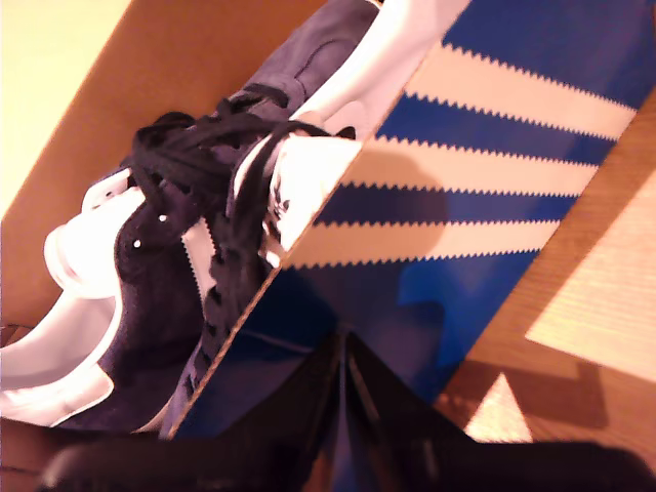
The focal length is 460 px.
**Question:** What's the camera's distance to the surface at [238, 22] (cm)? Number only.
**Answer:** 25

**Question:** Quick check: how far is the surface at [63, 207] from the surface at [238, 22] (cm)? Number only.
**Answer:** 14

**Question:** depth of the surface at [529, 351]
Give it in cm. Number only.
**Answer:** 18

